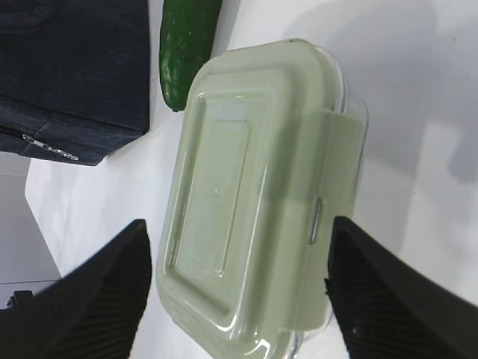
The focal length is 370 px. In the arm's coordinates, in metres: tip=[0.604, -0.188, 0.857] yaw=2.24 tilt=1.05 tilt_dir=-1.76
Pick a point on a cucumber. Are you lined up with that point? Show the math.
Cucumber: pixel (190, 20)
Where the gripper would land if lowered vertically: (301, 247)
Gap right in the picture: about -0.114 m
Gap up in the picture: about 0.183 m
Picture right, in the arm's axes = (cos(yaw), sin(yaw)) = (cos(2.24), sin(2.24)) = (-0.620, 0.784)
Picture up, in the arm's axes = (-sin(yaw), cos(yaw)) = (-0.784, -0.620)
Move = gap right * picture right + gap up * picture up = -0.114 * (-0.620, 0.784) + 0.183 * (-0.784, -0.620) = (-0.073, -0.203) m
Goal = tip + move = (0.604, -0.188) + (-0.073, -0.203) = (0.531, -0.391) m
Length of the move = sqrt((-0.073)^2 + (-0.203)^2) = 0.216 m
Lined up (within 0.02 m)? 0.216 >= 0.02, so no
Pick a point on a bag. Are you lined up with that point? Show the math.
Bag: pixel (75, 56)
Where the gripper would land if lowered vertically: (301, 247)
Gap right in the picture: about -0.233 m
Gap up in the picture: about 0.188 m
Picture right, in the arm's axes = (cos(yaw), sin(yaw)) = (cos(2.24), sin(2.24)) = (-0.620, 0.784)
Picture up, in the arm's axes = (-sin(yaw), cos(yaw)) = (-0.784, -0.620)
Move = gap right * picture right + gap up * picture up = -0.233 * (-0.620, 0.784) + 0.188 * (-0.784, -0.620) = (-0.003, -0.299) m
Goal = tip + move = (0.604, -0.188) + (-0.003, -0.299) = (0.601, -0.487) m
Length of the move = sqrt((-0.003)^2 + (-0.299)^2) = 0.299 m
Lined up (within 0.02 m)? 0.299 >= 0.02, so no
